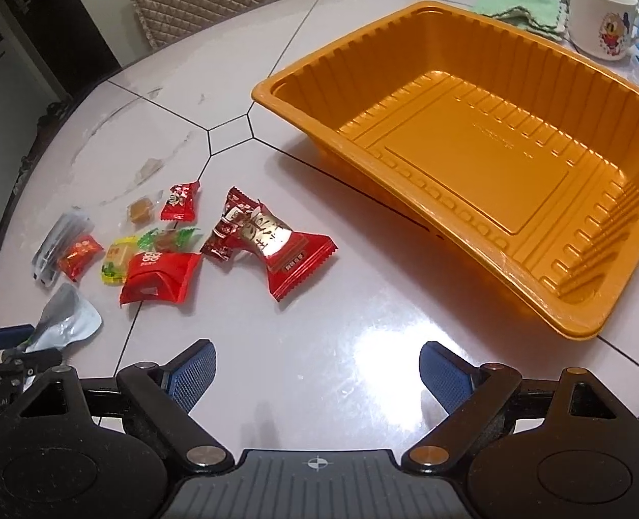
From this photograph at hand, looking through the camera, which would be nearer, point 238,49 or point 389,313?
point 389,313

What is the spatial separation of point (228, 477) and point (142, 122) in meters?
0.48

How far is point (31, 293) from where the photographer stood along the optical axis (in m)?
0.32

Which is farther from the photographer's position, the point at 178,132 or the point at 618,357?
the point at 178,132

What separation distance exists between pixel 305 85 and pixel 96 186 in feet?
0.89

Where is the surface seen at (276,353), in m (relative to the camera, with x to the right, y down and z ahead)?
(-0.027, 0.058, 0.231)

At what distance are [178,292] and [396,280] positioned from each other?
0.489 ft

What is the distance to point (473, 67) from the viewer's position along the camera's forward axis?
303 mm

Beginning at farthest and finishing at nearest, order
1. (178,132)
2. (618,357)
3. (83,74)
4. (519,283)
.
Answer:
1. (83,74)
2. (178,132)
3. (618,357)
4. (519,283)

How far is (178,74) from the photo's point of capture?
477 mm

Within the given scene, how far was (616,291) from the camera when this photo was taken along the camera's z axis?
131 millimetres

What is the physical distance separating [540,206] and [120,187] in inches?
15.41

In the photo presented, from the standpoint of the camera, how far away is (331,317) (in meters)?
0.23

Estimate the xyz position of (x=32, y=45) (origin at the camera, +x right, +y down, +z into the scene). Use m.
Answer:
(-2.293, -1.703, 2.029)

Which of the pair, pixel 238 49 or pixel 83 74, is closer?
pixel 238 49

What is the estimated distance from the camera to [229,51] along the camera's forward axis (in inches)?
18.63

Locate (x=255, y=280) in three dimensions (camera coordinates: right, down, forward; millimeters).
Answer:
(-44, 15, 262)

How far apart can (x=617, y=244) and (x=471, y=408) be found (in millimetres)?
149

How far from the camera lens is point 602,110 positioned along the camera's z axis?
0.22 meters

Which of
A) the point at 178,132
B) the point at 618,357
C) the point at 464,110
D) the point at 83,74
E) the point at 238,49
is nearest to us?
the point at 618,357

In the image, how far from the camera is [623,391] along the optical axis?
0.16 m

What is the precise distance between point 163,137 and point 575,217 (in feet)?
1.35

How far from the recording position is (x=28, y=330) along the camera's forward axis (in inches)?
9.99
